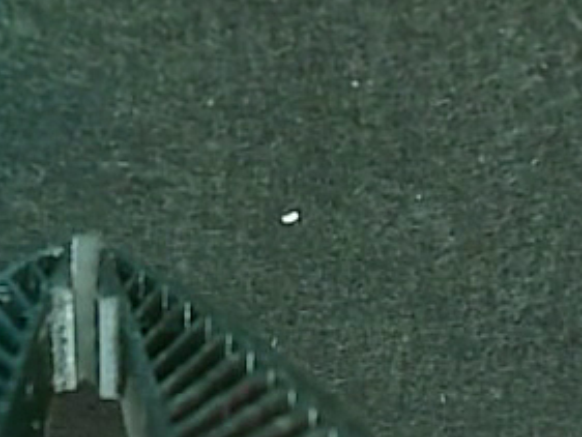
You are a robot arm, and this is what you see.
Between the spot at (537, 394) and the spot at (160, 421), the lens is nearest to the spot at (160, 421).
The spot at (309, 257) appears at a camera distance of 0.180 metres.
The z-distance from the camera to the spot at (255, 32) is 0.163 metres.
